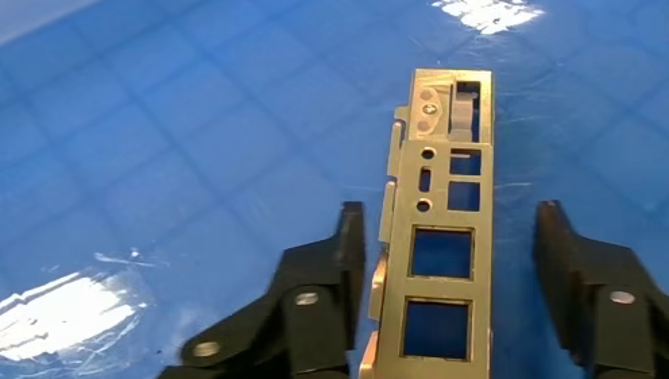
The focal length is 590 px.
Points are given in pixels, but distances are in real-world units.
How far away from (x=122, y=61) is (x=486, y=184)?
15.5 centimetres

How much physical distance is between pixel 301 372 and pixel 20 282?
12.3 centimetres

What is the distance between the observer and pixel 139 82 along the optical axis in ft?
0.764

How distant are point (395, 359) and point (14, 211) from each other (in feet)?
0.457

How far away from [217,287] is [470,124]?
0.090m

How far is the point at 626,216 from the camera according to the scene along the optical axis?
17.3 centimetres

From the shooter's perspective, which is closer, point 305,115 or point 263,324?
point 263,324

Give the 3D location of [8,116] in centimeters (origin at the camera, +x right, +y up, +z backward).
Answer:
(-11.6, 2.6, -23.0)

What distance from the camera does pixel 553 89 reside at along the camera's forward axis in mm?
207

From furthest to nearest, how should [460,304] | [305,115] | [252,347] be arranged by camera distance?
1. [305,115]
2. [460,304]
3. [252,347]

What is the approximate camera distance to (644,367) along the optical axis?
9.2 centimetres

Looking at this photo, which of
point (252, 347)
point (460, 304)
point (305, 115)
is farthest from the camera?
point (305, 115)

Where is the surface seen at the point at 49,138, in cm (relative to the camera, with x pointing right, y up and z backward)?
(-9.8, 1.8, -22.1)

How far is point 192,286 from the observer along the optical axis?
17.9 cm

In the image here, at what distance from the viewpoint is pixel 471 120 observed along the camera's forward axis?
18.1cm

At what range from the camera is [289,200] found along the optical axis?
0.634 ft

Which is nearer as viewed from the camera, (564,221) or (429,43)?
(564,221)

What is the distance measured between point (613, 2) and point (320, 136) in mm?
135

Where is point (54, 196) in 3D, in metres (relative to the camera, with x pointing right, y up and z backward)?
(-0.090, -0.003, -0.206)

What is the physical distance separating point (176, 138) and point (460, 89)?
0.327ft

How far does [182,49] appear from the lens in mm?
241

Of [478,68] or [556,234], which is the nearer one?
[556,234]

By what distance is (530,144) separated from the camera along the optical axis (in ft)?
0.637
